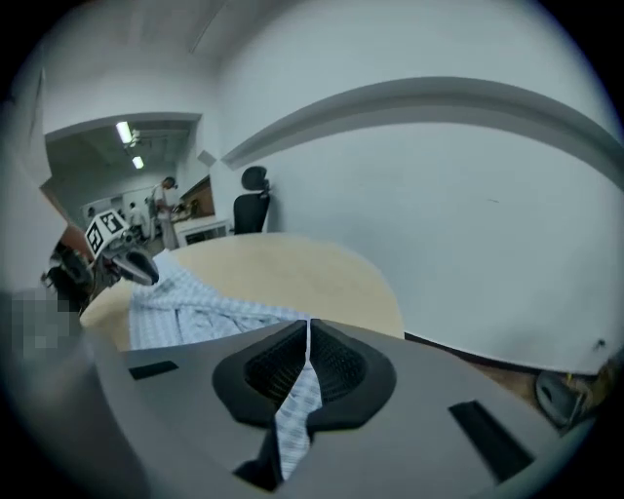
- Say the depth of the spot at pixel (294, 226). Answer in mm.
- Approximately 1204 millimetres
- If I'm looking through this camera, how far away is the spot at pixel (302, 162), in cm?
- Approximately 97.0 centimetres
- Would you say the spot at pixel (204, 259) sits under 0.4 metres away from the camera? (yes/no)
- No
